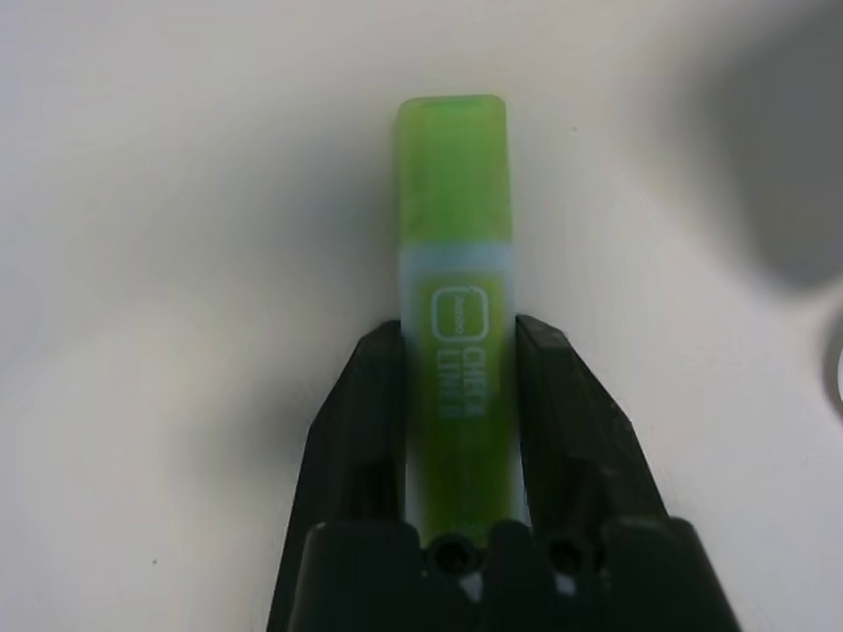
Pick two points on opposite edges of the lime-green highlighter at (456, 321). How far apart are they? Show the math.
Actual size ≈ 2.3 cm
Edge pixels: (402, 323), (514, 319)
Apparent size = √((514 − 402)² + (323 − 319)²) = 112 px
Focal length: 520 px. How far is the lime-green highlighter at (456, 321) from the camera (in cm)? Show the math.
Distance from the camera = focal length × actual size / apparent size = 520 × 2.3 / 112 = 10.7 cm
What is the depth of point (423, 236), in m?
0.107
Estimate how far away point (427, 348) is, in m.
0.105
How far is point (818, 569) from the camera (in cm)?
10.8
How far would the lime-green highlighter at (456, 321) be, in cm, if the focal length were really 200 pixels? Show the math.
Distance from the camera = focal length × actual size / apparent size = 200 × 2.3 / 112 = 4.1 cm
